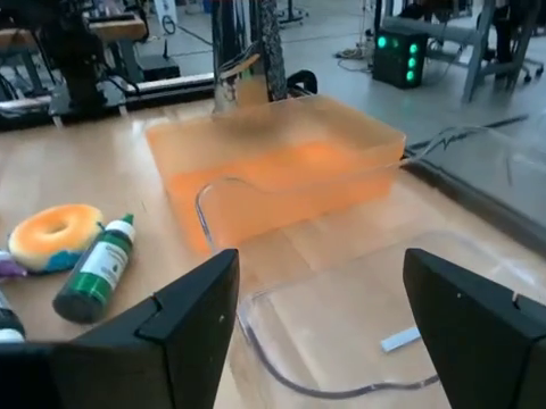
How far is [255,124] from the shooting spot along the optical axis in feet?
1.646

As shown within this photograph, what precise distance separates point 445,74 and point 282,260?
4.130 m

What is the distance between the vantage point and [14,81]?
2.248 meters

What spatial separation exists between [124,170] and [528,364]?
50.6 centimetres

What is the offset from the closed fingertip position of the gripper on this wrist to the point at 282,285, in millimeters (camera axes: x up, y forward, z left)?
(-51, 204, 8)

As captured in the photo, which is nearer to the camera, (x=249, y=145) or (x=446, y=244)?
(x=446, y=244)

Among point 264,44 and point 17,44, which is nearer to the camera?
point 264,44

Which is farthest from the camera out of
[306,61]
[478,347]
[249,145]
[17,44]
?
[306,61]

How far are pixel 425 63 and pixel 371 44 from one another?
0.977m

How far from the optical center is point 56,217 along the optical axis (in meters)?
0.366

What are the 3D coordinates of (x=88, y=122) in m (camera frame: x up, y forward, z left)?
(0.143, 0.652, 0.319)

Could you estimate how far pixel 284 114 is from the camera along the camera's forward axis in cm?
51.2

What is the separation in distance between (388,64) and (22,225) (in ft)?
12.132

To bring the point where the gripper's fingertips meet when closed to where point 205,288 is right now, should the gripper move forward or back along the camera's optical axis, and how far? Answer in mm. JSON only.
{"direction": "back", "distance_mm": 31}

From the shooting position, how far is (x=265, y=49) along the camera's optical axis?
1.721 feet

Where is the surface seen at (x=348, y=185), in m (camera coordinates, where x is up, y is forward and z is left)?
(0.020, 0.383, -0.080)

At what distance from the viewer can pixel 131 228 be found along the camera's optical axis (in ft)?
1.140

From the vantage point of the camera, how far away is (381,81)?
12.005 ft

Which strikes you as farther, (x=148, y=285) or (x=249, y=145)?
(x=249, y=145)

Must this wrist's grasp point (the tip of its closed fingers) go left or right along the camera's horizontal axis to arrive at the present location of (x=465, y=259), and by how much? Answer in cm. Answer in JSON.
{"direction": "right", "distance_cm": 15.9}

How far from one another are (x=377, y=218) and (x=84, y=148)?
0.441 metres

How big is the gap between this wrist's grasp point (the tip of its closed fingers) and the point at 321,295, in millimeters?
201

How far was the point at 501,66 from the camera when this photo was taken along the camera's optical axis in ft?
10.248

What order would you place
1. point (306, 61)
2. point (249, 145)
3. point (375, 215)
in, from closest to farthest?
point (375, 215), point (249, 145), point (306, 61)

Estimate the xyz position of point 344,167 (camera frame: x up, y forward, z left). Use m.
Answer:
(0.037, 0.368, -0.072)

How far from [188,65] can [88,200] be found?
13.088 ft

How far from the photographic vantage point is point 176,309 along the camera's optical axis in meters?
0.068
